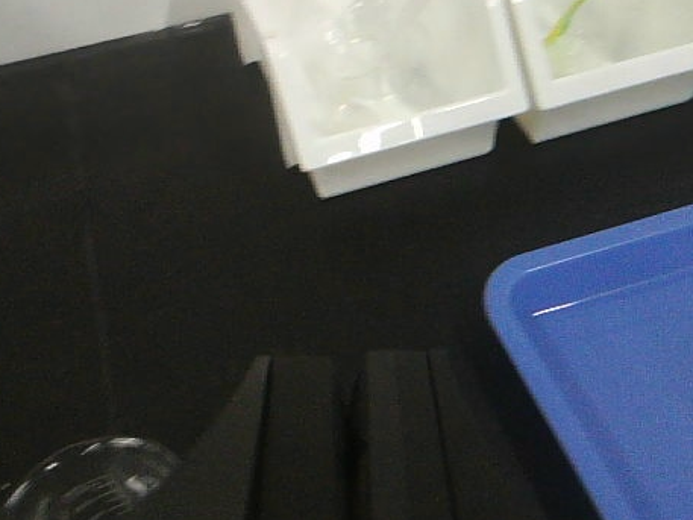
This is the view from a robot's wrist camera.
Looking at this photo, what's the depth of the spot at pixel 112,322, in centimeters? approx. 46.7 cm
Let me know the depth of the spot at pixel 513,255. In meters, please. approx. 0.473 m
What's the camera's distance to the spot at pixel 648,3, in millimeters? approx. 541 mm
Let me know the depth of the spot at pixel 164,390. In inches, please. approx. 17.1 in
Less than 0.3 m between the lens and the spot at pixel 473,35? no
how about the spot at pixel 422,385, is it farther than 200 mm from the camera no
